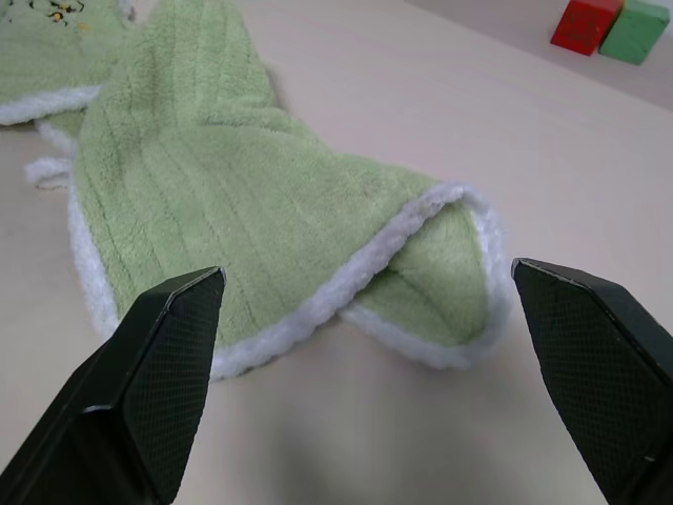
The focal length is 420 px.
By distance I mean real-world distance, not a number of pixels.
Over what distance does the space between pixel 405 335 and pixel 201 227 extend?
0.305 ft

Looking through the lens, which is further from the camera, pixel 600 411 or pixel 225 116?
pixel 225 116

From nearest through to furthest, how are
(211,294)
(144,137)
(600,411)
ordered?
(600,411) → (211,294) → (144,137)

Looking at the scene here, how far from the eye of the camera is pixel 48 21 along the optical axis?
0.260 m

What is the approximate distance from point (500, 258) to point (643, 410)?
0.113m

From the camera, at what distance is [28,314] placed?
0.495 ft

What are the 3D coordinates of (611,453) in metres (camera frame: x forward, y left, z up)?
(0.067, -0.046, -0.033)

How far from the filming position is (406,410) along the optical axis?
0.138 metres

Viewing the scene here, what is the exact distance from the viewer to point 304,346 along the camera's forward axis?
151mm

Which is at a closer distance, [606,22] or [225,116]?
[225,116]

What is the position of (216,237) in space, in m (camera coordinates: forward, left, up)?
(0.170, 0.047, 0.006)

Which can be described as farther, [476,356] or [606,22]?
[606,22]

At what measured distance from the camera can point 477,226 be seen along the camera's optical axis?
0.551 feet

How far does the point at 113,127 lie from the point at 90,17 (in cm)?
13.7

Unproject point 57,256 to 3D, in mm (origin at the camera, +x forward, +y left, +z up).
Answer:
(169, 112, -2)

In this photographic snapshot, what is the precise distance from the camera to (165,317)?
0.070 meters

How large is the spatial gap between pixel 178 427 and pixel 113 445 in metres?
0.016

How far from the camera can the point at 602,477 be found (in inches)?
2.72

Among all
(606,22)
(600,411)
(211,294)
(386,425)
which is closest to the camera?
(600,411)

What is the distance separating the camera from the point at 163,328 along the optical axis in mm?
68

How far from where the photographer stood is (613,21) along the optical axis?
360mm

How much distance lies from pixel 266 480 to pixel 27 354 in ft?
0.309

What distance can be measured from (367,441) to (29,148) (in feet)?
0.703
